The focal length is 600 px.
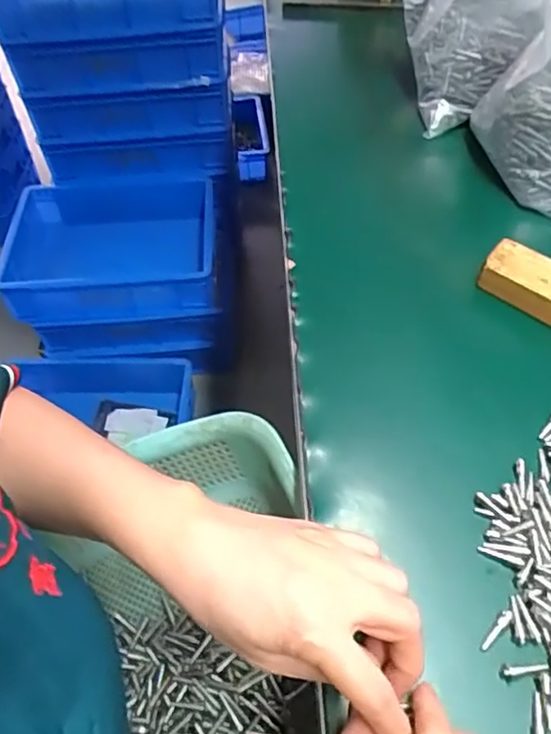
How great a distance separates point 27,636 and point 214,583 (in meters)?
0.082

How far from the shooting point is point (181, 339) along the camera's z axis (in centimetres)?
123.1

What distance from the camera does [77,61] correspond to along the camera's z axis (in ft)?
3.375

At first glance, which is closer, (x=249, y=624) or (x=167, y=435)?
(x=249, y=624)

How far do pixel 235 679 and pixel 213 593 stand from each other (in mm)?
158

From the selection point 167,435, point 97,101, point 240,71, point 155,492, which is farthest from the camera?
point 240,71

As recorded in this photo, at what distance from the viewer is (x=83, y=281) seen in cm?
108.7

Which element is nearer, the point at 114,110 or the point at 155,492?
the point at 155,492

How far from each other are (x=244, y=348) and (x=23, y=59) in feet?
2.211

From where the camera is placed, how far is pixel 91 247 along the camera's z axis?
1296 millimetres

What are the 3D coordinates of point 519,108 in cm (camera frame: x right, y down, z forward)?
(20.2, -21.4, 49.7)

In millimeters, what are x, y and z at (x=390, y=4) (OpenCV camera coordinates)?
(147, -465, 757)

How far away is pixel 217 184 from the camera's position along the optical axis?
128.1 centimetres

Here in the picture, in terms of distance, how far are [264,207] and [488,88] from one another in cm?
122.0

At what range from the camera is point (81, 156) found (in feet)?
3.896

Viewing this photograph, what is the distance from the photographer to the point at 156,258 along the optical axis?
1.323 m

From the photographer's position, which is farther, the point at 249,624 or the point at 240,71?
the point at 240,71

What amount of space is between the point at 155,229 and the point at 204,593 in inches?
43.77

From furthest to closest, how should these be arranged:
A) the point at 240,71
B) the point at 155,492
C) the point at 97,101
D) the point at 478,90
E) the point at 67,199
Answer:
the point at 240,71, the point at 67,199, the point at 97,101, the point at 478,90, the point at 155,492

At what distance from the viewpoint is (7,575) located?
25.7 centimetres

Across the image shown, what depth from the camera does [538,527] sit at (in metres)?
0.359

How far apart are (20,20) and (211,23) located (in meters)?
0.326

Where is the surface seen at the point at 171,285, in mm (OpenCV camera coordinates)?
(-193, -150, 1104)
